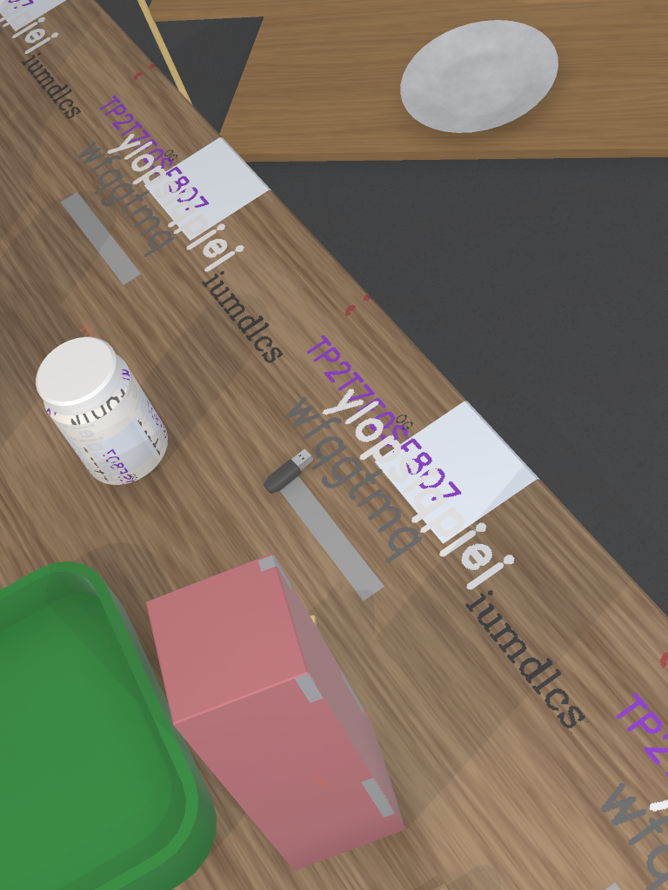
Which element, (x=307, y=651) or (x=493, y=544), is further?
(x=493, y=544)

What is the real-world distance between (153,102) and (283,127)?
96.4 cm

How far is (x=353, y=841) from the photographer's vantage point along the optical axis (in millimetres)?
861

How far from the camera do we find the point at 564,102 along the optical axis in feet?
6.929

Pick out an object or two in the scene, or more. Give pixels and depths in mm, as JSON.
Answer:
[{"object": "jar", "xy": [102, 410], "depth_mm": 998}, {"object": "box", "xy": [273, 712], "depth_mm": 727}]

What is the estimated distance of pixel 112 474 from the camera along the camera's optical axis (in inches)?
41.25

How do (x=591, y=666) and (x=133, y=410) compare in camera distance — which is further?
(x=133, y=410)

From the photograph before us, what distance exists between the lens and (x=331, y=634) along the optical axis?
0.952 meters

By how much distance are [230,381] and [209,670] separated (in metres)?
0.401

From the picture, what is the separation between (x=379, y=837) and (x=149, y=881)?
0.133 metres

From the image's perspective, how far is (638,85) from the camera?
2093mm

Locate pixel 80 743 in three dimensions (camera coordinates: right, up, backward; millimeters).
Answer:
(-158, -186, -952)

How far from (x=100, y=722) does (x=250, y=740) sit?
24.1 cm

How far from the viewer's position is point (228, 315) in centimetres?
113.0

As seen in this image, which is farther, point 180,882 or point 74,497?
point 74,497

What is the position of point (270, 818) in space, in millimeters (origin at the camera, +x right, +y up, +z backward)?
(-34, -198, -811)

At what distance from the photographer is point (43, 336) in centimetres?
116.8

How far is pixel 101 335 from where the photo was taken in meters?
1.153
